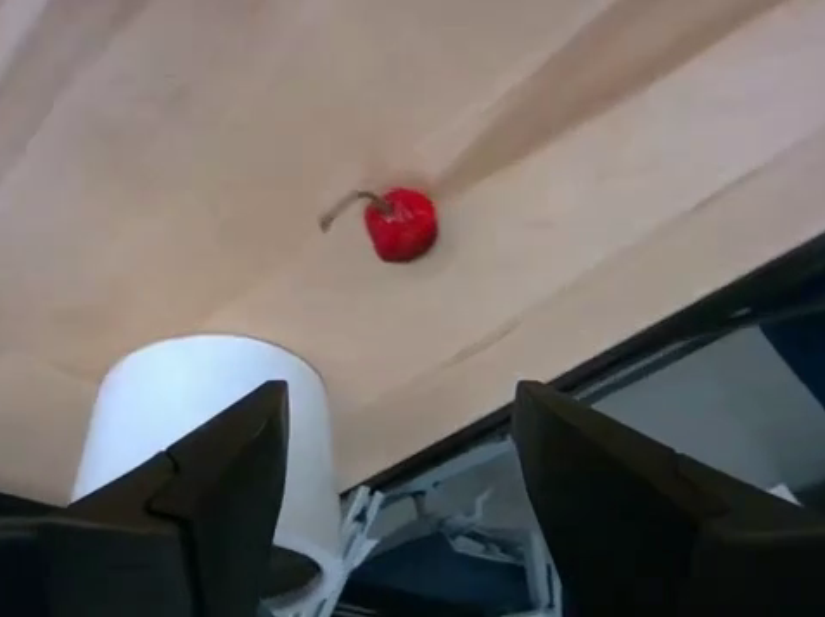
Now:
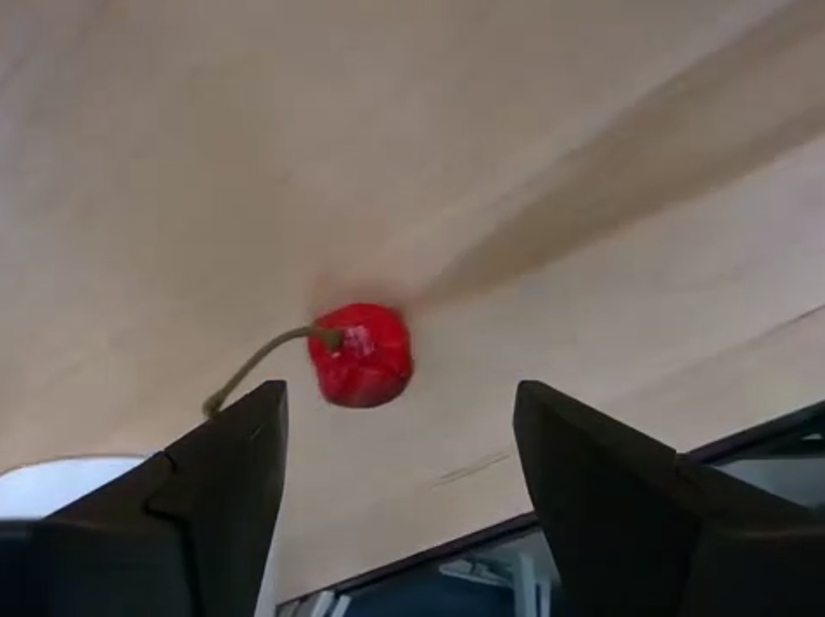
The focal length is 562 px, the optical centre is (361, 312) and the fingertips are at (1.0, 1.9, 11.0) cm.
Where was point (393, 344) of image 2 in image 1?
[424, 212]
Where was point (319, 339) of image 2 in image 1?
[377, 205]
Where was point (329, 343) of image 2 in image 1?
[382, 208]
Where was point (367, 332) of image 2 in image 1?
[405, 204]
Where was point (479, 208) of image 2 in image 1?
[480, 112]
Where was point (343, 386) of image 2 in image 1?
[390, 243]
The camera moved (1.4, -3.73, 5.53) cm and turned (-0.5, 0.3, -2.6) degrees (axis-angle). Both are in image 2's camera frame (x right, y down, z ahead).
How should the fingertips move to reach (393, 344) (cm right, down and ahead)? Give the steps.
In image 1: (424, 212)
Lens distortion: small
With the camera's turn undone = (424, 212) rotated by (0.5, -0.3, 2.6) degrees = (426, 210)
Shift in y = 210 − 344 = -134 px
Pixels from centre = 210 − 312 = -102 px
Depth = (focal length × move down − pixels from centre × move ahead) ÷ shift = (562 × (-3.73) − (-102) × 5.53) ÷ (-134) = (-2096.26 − (-564.06)) ÷ (-134) = -1532.2 ÷ (-134) = 11.4 cm
Right of the camera = (x − centre x) × depth ÷ focal length = (393 − 361) × 11.4 ÷ 562 = 0.6 cm
Down from the camera = (y − centre y) × depth ÷ focal length = (344 − 312) × 11.4 ÷ 562 = 0.6 cm
Offset = (right, down, depth) − fingertips = (0.6, 0.6, 11.4) − (1.0, 1.9, 11.0) = (-0.4, -1.3, 0.4) cm
Between the fingers? maybe
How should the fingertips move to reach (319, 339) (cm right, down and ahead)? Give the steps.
In image 1: (377, 205)
Lens distortion: small
With the camera's turn undone = (377, 205) rotated by (0.5, -0.3, 2.6) degrees = (379, 201)
Shift in y = 201 − 339 = -138 px
Pixels from centre = 201 − 312 = -111 px
Depth = (focal length × move down − pixels from centre × move ahead) ÷ shift = (562 × (-3.73) − (-111) × 5.53) ÷ (-138) = (-2096.26 − (-613.83)) ÷ (-138) = -1482.43 ÷ (-138) = 10.7 cm
Right of the camera = (x − centre x) × depth ÷ focal length = (319 − 361) × 10.7 ÷ 562 = -0.8 cm
Down from the camera = (y − centre y) × depth ÷ focal length = (339 − 312) × 10.7 ÷ 562 = 0.5 cm
Offset = (right, down, depth) − fingertips = (-0.8, 0.5, 10.7) − (1.0, 1.9, 11.0) = (-1.8, -1.4, -0.3) cm
Between the fingers? maybe
